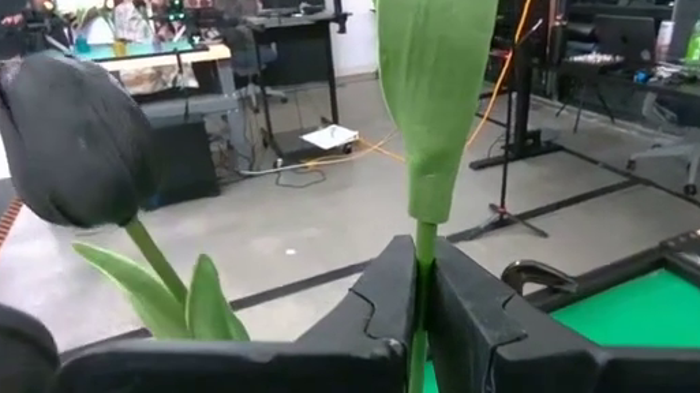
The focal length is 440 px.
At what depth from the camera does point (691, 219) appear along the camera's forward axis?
2144 mm

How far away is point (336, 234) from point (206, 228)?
0.723 meters

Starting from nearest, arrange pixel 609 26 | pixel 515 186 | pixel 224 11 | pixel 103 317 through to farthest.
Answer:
pixel 103 317
pixel 609 26
pixel 515 186
pixel 224 11

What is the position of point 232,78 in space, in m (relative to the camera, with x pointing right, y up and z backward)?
(-0.752, 0.762, -2.876)

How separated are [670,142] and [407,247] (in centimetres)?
352.1

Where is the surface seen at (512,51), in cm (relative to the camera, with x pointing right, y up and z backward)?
(79.5, 71.0, -210.0)

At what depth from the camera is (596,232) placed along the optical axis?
6.937 feet

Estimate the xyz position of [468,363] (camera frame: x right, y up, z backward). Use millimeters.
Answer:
(18, -25, -66)

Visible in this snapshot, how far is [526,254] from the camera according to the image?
2.000m

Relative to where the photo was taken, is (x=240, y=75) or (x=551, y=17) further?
(x=240, y=75)

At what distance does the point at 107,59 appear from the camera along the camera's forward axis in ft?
7.956

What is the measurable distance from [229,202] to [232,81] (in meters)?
0.798

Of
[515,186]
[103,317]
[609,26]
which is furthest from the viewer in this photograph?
[515,186]

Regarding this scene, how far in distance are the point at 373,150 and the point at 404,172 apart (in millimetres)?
454

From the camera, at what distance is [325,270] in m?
2.018

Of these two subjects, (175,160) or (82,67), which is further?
(175,160)

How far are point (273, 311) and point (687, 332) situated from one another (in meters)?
1.547

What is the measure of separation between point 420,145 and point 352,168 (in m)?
2.943

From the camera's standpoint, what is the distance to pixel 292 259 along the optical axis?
2.120m

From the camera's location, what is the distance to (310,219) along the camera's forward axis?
246.2 centimetres

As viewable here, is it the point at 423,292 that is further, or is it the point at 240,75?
the point at 240,75

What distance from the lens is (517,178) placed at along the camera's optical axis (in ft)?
8.906

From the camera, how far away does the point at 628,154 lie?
2.898 meters
